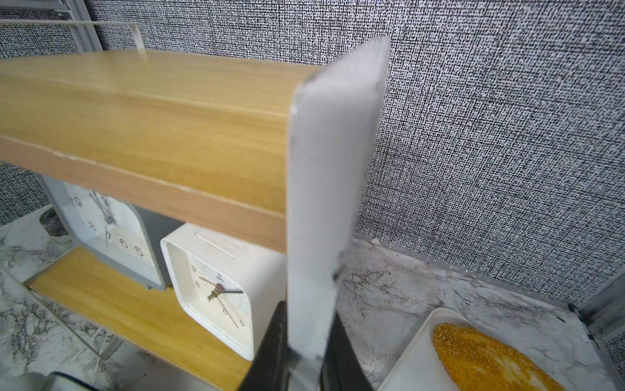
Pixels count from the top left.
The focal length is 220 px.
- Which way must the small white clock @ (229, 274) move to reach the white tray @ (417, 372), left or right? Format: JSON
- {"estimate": "right"}
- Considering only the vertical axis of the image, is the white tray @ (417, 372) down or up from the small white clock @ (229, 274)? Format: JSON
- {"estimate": "down"}
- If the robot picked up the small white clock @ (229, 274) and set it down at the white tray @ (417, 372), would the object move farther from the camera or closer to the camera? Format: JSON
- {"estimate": "farther"}
